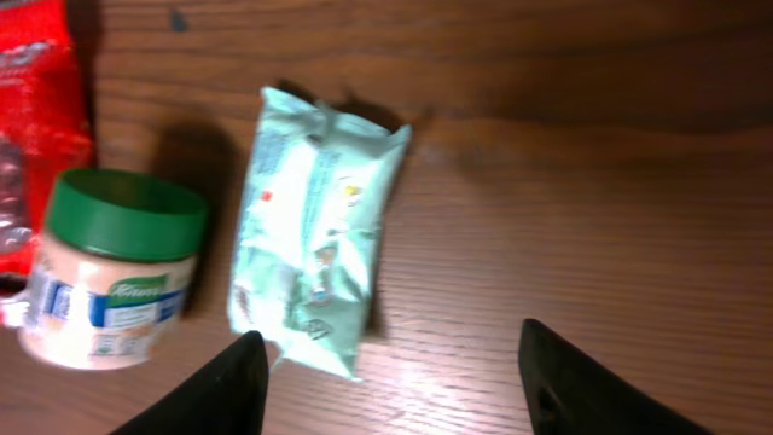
more distant of the red bag at (46, 145) / the mint wipes pack at (326, 155) - the red bag
width of the mint wipes pack at (326, 155) - 0.07 metres
the mint wipes pack at (326, 155) overall length - 0.12 metres
